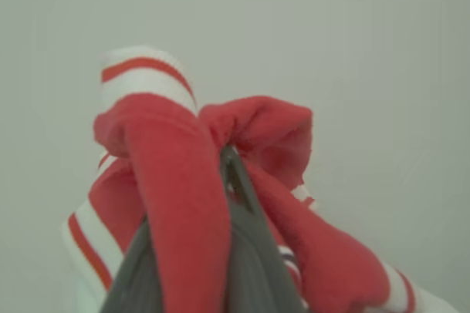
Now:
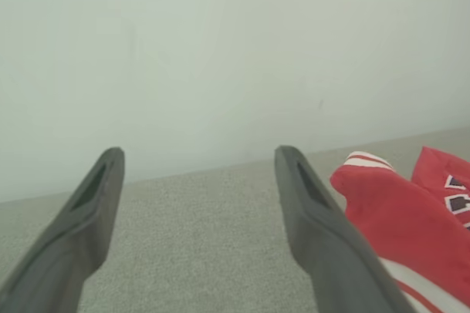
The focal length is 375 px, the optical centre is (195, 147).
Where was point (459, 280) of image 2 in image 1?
moved
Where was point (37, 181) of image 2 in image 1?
out of view
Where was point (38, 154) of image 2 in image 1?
out of view
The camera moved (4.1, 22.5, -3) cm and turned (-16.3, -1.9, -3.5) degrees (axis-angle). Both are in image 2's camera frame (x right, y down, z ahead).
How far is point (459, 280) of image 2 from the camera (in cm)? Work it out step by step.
Same point in image 1: it moved, so can't triangulate
Depth ≈ 17.8 cm
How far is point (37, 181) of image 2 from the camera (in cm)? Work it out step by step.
Same point in image 1: out of view, so can't triangulate
Depth ≈ 56.8 cm
